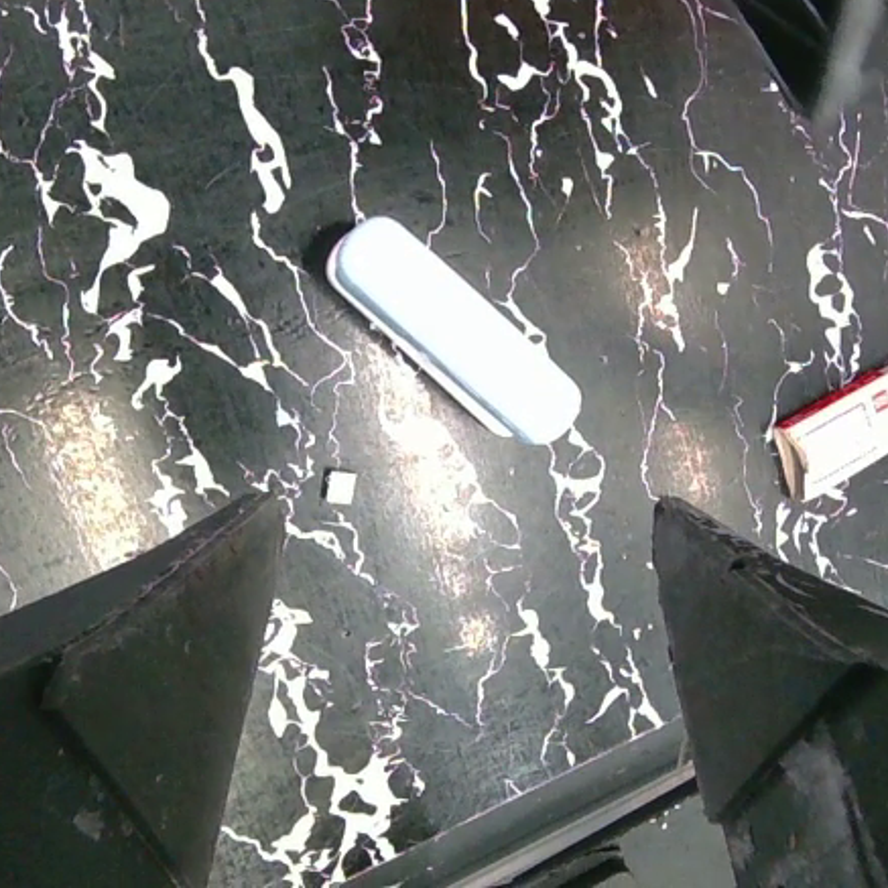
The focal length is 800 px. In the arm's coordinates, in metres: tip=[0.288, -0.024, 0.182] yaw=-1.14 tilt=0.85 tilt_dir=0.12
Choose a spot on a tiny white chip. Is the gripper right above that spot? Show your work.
Tiny white chip: at (340, 482)
Spot straight below the gripper: (320, 424)
Offset right in the image ~ 0.007 m
Offset up in the image ~ -0.023 m
Image right, in the arm's axes = (cos(yaw), sin(yaw)) = (cos(-1.14), sin(-1.14)) = (0.418, -0.909)
Image up, in the arm's axes = (-sin(yaw), cos(yaw)) = (0.909, 0.418)
Move = offset right * image right + offset up * image up = 0.007 * (0.418, -0.909) + (-0.023) * (0.909, 0.418) = (-0.018, -0.016) m
Goal = tip + move = (0.288, -0.024) + (-0.018, -0.016) = (0.270, -0.040) m
Length of the move = sqrt((-0.018)**2 + (-0.016)**2) = 0.024 m
Lined up (within 0.02 m)? 0.024 >= 0.02, so no
